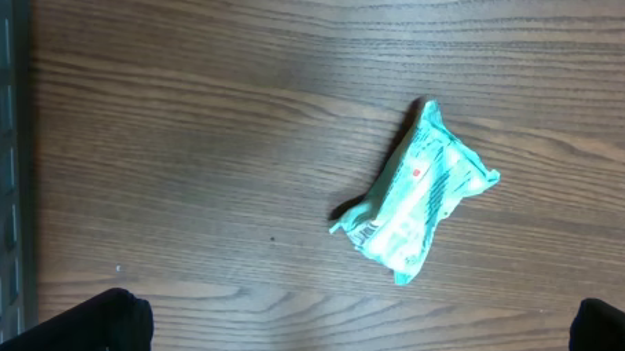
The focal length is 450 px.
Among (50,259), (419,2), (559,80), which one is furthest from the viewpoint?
(50,259)

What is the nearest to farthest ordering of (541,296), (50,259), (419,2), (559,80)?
(419,2)
(559,80)
(50,259)
(541,296)

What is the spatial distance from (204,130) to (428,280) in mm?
217

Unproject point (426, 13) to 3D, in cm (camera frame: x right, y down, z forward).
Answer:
(7.9, -11.3, 30.1)

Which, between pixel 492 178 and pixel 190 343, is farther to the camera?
pixel 190 343

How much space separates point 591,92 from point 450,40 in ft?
0.401

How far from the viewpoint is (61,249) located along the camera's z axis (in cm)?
35.3

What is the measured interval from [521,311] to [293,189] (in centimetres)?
23.4

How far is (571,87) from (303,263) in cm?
25.0

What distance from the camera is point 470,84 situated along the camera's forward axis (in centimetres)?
31.8

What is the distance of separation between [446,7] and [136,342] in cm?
28.3

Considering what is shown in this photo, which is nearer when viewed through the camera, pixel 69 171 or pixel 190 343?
pixel 69 171

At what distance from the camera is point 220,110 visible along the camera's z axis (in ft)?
1.053

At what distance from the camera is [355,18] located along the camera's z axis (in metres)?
0.302

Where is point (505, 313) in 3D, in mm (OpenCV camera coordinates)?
(173, 123, 387)

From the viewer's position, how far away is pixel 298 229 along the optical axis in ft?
1.158

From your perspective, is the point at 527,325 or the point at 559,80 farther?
the point at 527,325

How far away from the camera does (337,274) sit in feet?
1.205

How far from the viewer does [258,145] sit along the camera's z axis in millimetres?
330

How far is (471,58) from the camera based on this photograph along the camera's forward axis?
1.025 ft

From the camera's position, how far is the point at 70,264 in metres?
0.357

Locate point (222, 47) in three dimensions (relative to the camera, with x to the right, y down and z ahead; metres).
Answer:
(-0.060, -0.087, 0.307)

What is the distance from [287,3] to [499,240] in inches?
9.86
